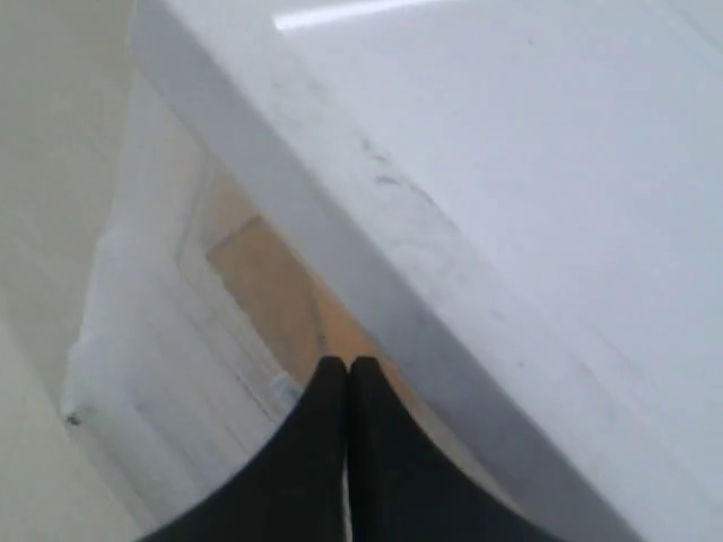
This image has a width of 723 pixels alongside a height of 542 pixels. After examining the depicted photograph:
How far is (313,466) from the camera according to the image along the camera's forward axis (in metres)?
0.080

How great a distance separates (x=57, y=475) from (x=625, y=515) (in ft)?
0.844

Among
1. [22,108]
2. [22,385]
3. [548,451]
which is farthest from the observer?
[22,108]

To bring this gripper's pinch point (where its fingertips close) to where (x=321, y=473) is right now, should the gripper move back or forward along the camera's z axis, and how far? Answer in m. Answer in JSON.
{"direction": "back", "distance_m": 0.041}

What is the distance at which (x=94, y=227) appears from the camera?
34.2cm

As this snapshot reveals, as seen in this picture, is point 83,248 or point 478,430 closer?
point 478,430

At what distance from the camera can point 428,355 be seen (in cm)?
10.5

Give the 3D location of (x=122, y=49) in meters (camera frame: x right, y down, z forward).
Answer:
(-0.186, -0.157, 0.441)

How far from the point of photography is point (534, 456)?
0.099m

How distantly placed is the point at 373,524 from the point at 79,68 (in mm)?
437

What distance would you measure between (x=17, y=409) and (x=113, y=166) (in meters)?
0.168

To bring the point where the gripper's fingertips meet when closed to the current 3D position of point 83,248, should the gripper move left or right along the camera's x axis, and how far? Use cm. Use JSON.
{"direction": "left", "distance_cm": 16.3}

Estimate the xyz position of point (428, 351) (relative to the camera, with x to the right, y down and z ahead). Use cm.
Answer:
(1.3, 1.9, 10.5)

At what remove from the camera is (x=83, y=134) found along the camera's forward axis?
0.379m

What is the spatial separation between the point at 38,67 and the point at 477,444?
415mm

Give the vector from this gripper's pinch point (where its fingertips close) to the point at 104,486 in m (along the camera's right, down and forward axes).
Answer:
(-0.121, 0.081, 0.147)

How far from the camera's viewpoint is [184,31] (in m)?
0.114

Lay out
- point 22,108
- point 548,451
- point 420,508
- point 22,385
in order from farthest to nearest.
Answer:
point 22,108, point 22,385, point 548,451, point 420,508

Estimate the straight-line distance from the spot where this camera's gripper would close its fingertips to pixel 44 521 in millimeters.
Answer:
210

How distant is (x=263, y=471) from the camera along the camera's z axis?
0.259 ft

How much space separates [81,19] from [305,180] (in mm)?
427

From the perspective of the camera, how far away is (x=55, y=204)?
0.340 metres

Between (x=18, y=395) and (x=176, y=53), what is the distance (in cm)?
23.1

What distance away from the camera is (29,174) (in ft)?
1.131

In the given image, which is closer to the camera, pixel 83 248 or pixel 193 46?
pixel 193 46

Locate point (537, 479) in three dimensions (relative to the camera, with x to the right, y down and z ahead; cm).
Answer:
(3.2, 4.1, 10.1)

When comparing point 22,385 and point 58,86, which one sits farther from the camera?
point 58,86
